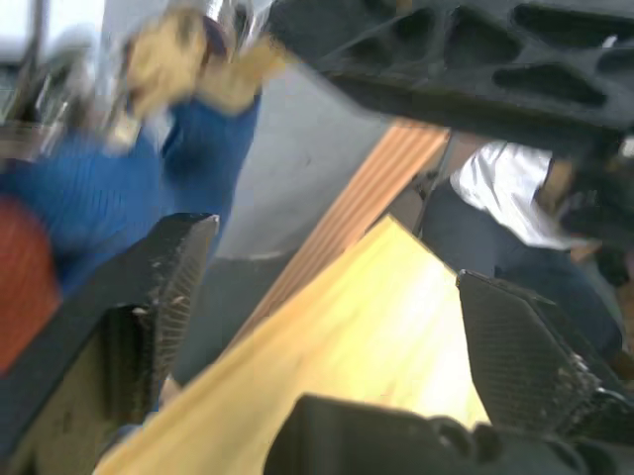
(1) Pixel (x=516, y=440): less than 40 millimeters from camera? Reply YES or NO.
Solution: NO
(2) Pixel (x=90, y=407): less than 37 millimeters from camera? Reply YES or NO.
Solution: NO
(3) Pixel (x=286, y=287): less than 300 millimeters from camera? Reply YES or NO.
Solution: NO
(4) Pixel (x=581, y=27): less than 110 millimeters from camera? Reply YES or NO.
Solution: YES
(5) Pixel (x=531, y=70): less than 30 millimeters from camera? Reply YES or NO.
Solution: NO
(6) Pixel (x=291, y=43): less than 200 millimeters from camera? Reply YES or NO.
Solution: YES
